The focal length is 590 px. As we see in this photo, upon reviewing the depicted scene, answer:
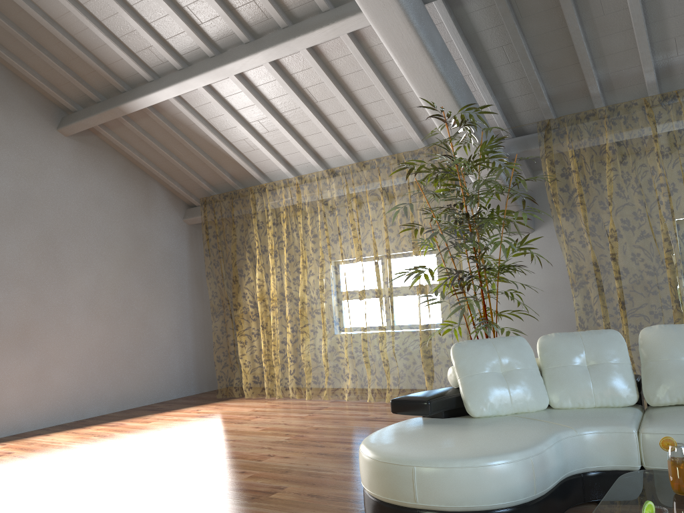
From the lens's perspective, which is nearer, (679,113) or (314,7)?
(314,7)

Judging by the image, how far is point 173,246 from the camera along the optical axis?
26.0 feet

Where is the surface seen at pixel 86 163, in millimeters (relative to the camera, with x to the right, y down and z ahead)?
(-2997, -1085, 6949)

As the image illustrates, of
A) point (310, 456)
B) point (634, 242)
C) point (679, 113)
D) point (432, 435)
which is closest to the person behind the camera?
point (432, 435)

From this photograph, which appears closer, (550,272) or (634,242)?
(550,272)

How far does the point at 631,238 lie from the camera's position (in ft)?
34.8

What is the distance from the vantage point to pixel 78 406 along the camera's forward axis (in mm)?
6534

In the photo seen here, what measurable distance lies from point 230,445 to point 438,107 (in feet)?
10.5

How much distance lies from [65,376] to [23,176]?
7.21 ft

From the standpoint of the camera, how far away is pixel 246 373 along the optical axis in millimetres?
25210

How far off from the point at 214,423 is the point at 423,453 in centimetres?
364

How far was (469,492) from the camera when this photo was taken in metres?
2.39

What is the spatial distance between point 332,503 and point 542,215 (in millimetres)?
4136

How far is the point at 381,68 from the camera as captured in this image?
5347mm

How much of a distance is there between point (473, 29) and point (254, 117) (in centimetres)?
251

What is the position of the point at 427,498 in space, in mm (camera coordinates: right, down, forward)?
(354, 999, 2444)

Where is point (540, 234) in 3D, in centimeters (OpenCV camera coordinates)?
(208, -23, 622)

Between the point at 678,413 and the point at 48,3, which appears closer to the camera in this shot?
the point at 678,413

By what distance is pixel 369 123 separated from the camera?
6035 mm

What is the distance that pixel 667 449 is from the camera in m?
2.05

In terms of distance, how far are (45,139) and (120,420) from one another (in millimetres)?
3188

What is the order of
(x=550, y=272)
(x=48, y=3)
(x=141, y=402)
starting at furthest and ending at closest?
(x=141, y=402)
(x=550, y=272)
(x=48, y=3)

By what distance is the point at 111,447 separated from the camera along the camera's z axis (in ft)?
16.2
